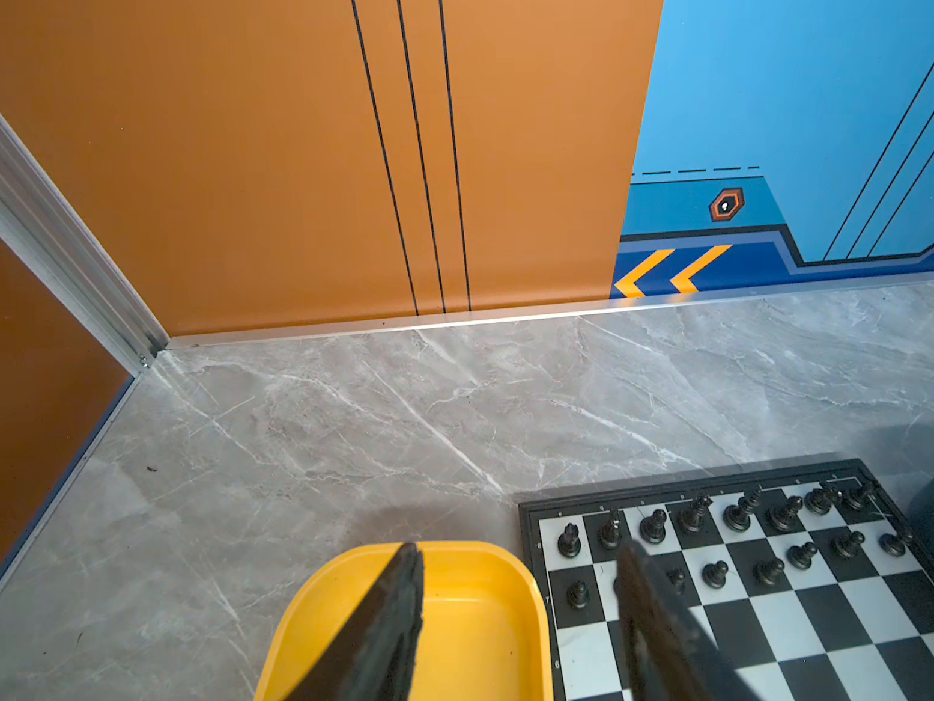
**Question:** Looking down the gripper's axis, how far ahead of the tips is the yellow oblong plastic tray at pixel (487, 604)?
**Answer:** 12.3 centimeters

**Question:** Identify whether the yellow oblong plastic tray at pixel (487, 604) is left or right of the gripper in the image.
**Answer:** Left

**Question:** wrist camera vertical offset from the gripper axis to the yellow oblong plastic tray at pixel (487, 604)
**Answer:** Down 21.5 centimeters

